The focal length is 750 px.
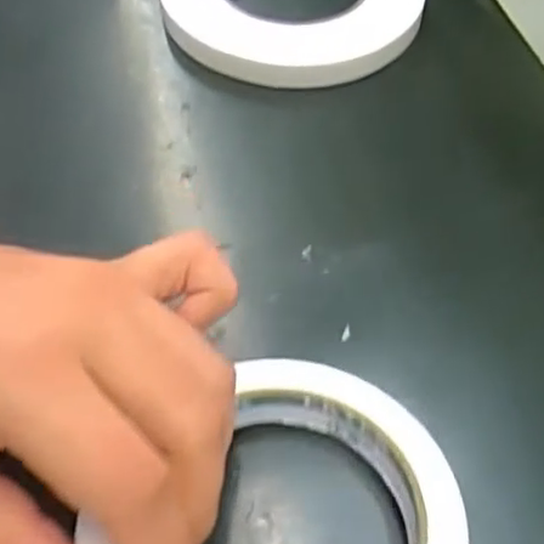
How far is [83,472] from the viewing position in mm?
186

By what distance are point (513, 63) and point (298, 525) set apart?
23.4 cm

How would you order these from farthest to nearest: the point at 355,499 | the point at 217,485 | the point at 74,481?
the point at 355,499 → the point at 217,485 → the point at 74,481

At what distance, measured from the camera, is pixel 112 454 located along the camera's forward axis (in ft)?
0.615

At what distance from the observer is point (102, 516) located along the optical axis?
0.189 meters

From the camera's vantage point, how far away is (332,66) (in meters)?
0.342

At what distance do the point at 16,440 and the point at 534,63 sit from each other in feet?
0.933

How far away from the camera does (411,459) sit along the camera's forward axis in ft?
0.761

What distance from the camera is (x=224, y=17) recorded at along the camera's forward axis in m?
0.359

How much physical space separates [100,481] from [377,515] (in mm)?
100

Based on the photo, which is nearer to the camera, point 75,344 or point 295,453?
point 75,344

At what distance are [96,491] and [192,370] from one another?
0.130ft

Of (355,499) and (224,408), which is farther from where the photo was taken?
(355,499)

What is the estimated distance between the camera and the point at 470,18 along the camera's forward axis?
14.36 inches

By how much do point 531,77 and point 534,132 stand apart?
3.3cm

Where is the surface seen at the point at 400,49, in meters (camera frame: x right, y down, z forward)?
(0.063, -0.110, 0.355)

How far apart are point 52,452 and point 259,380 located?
3.15 inches

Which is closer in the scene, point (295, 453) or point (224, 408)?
point (224, 408)

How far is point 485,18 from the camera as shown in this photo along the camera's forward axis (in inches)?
14.27

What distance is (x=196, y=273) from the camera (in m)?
0.237

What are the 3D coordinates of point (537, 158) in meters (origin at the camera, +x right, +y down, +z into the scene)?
(0.120, -0.051, 0.326)

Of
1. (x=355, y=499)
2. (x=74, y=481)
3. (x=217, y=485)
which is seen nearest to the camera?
(x=74, y=481)

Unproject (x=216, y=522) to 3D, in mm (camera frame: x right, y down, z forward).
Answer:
(-14, 67, 213)
